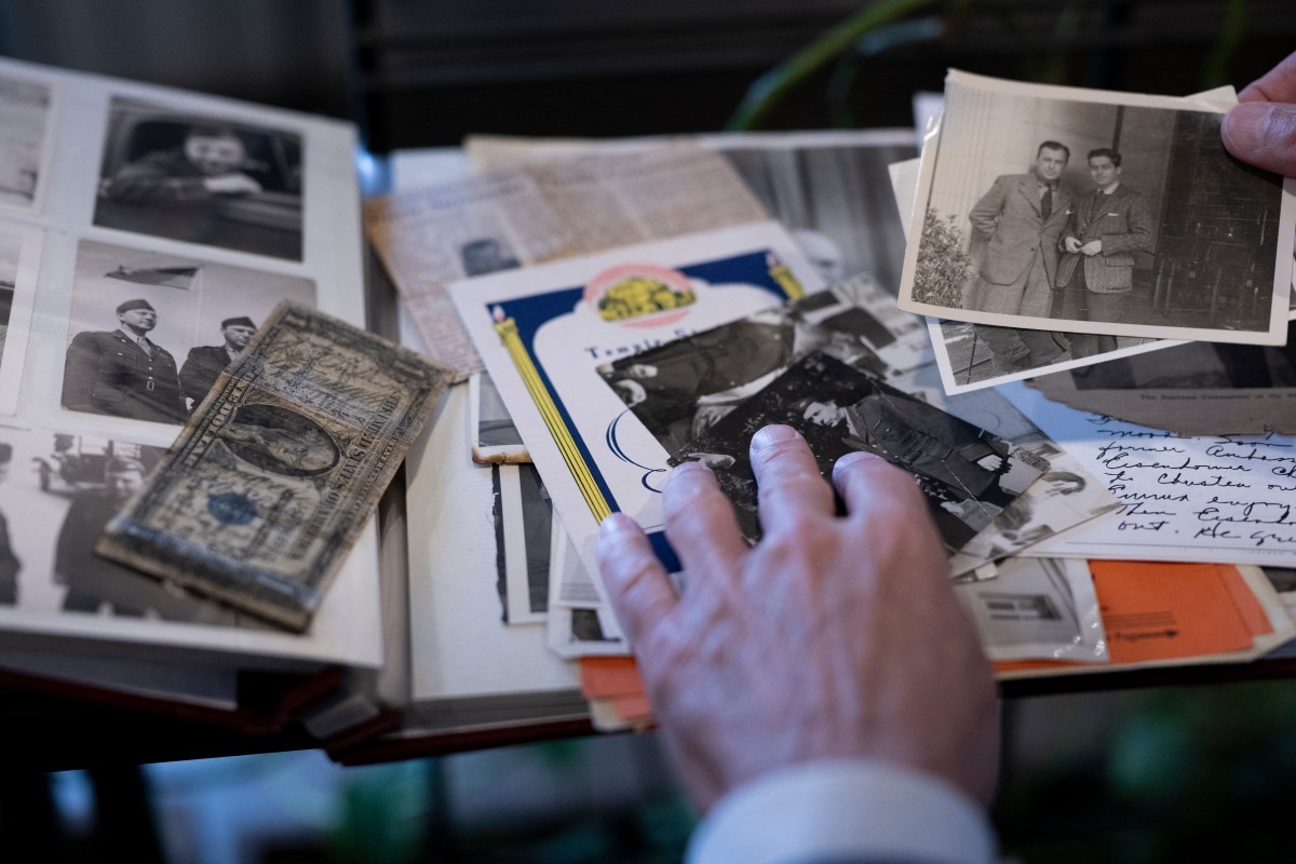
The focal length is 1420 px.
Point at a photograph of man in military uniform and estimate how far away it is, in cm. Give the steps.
Pixel: (160, 329)
Opposite edges: (64, 365), (310, 280)
Size in pixels = sqrt((310 - 64)^2 + (365 - 280)^2) = 260 px
Real size: about 8.9 cm
Distance = focal length * real size / size in pixels = 1420 * 8.9 / 260 = 48.6 cm
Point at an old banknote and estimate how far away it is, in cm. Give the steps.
Pixel: (280, 467)
Opposite edges: (176, 580), (391, 345)
Size in pixels = sqrt((391 - 176)^2 + (580 - 345)^2) = 319 px
Real size: about 10.2 cm
Distance = focal length * real size / size in pixels = 1420 * 10.2 / 319 = 45.4 cm
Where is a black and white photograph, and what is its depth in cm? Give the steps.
Pixel: (880, 430)
Opposite edges: (717, 422), (1045, 469)
Size in pixels = sqrt((1045 - 717)^2 + (469 - 422)^2) = 331 px
Real size: about 11.4 cm
Distance = focal length * real size / size in pixels = 1420 * 11.4 / 331 = 48.9 cm
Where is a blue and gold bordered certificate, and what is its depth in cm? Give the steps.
Pixel: (608, 326)
Opposite edges: (527, 448), (758, 223)
Size in pixels = sqrt((758 - 527)^2 + (448 - 223)^2) = 322 px
Real size: about 12.2 cm
Distance = focal length * real size / size in pixels = 1420 * 12.2 / 322 = 53.8 cm
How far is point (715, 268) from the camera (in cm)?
56.3
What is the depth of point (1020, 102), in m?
0.501
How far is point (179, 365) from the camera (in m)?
0.474
